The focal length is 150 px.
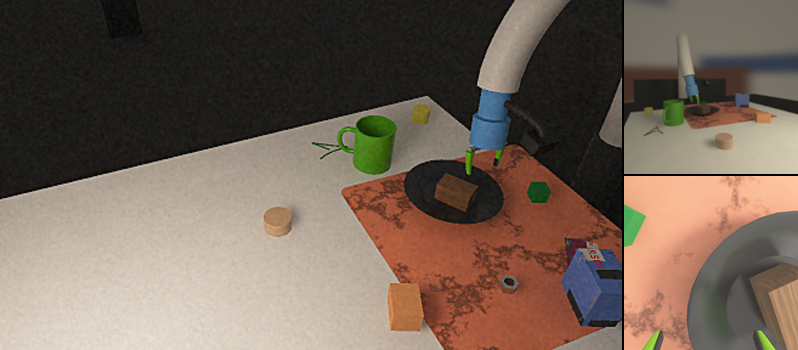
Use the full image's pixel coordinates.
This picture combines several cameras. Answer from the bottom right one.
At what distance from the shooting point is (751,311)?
6.11 inches

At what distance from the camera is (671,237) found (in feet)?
0.431

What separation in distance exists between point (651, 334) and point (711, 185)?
0.508 feet

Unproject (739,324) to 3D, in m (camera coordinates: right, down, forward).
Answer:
(0.030, 0.065, 0.156)

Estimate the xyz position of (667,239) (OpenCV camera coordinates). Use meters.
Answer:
(-0.039, -0.021, 0.131)

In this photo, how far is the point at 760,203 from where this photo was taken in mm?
137

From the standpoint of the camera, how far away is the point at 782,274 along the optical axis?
5.09 inches

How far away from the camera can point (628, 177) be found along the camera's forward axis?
11.7cm

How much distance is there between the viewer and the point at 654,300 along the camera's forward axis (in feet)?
0.462

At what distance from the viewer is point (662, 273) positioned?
0.137 m

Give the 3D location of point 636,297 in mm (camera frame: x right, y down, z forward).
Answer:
(-71, 33, 138)

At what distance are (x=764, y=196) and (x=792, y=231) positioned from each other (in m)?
0.041

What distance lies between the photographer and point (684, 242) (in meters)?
0.134

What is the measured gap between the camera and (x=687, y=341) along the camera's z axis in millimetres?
156

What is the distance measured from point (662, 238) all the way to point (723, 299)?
0.270 feet

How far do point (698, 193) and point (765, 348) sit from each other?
0.131 metres
